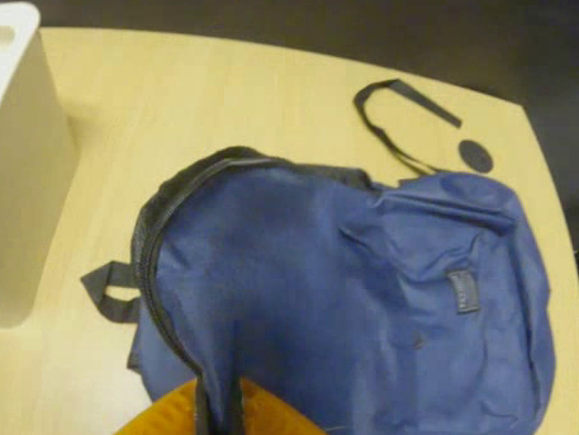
- In this picture, how far from the camera is the spot at pixel [279, 55]?
A. 81.0 cm
B. 50.2 cm
- B
- In this picture, how far from the camera is the spot at pixel [41, 113]?
A. 26.1 cm
B. 45.2 cm
C. 15.1 cm
D. 8.7 cm
- A
- What's the spatial distance between the spot at pixel [444, 76] and the spot at pixel [124, 228]?
A. 115.9 cm
B. 75.1 cm
C. 31.5 cm
D. 48.6 cm
- D
- What distance separates the spot at pixel [409, 336] from the camera?
A. 66.1 cm
B. 7.3 cm
C. 31.6 cm
D. 15.2 cm
- C
- Could you estimate how far the spot at pixel [124, 228] is from the camera?
A. 22.0 cm
B. 54.4 cm
C. 34.6 cm
D. 85.6 cm
- C
